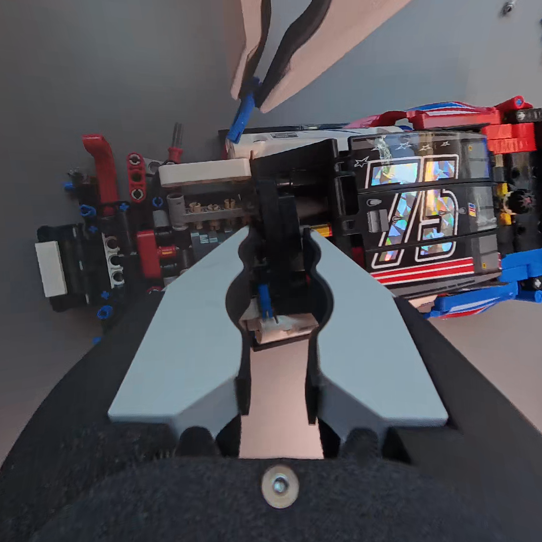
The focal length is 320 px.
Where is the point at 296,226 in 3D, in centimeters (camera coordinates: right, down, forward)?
(1.2, -1.9, 13.7)

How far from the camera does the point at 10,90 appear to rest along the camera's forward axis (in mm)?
161

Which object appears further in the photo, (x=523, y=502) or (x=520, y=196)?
(x=520, y=196)

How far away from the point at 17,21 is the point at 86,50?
3.1cm

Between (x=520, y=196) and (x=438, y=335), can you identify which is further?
(x=520, y=196)

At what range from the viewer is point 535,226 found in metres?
0.181

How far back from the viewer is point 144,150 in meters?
0.176

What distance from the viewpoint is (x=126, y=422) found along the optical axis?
6.4 cm

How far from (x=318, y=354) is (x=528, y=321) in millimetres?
251

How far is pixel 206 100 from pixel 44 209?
0.103m

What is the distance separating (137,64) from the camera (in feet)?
0.567

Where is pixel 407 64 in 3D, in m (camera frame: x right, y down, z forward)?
(0.092, -0.139, 0.209)

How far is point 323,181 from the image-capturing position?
0.459ft

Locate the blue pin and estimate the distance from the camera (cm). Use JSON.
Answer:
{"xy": [243, 114], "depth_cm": 11.9}

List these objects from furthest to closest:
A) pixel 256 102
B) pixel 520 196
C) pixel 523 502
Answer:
pixel 520 196 > pixel 256 102 > pixel 523 502

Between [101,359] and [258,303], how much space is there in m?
0.076

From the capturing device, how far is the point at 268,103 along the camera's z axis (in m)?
0.114

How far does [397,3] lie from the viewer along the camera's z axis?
83 mm
